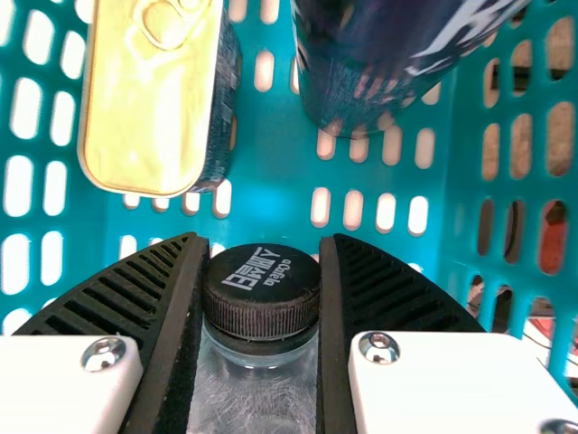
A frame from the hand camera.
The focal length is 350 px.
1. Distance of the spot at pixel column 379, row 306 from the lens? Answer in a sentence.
Along the camera's viewing axis, the spot at pixel column 379, row 306 is 0.087 metres out.
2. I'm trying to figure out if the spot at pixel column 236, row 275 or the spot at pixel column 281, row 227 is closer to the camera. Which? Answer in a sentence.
From the camera's viewpoint, the closer of the spot at pixel column 236, row 275 and the spot at pixel column 281, row 227 is the spot at pixel column 236, row 275.
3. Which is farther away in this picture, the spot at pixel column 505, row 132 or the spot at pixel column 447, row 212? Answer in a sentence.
For the spot at pixel column 505, row 132 versus the spot at pixel column 447, row 212, the deeper object is the spot at pixel column 447, row 212.
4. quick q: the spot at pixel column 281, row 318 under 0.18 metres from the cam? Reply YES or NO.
YES.
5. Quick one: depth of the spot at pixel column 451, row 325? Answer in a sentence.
The spot at pixel column 451, row 325 lies at roughly 0.082 metres from the camera.
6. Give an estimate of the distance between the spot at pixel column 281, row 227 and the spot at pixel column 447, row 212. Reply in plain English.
Straight-line distance, the spot at pixel column 281, row 227 to the spot at pixel column 447, row 212: 0.090 metres.
